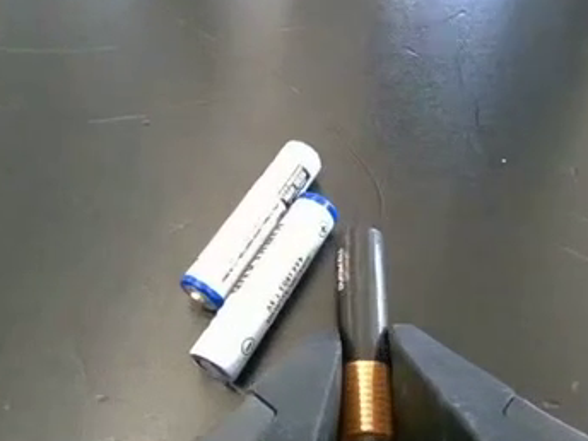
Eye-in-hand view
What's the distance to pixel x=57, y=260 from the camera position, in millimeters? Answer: 108mm
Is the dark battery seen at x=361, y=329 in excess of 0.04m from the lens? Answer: yep
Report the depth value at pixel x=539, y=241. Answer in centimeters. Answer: 10.9cm
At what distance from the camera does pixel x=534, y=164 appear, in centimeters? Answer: 11.9cm
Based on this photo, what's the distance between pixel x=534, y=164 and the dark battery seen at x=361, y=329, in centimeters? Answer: 5.6cm
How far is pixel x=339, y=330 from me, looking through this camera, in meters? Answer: 0.098m
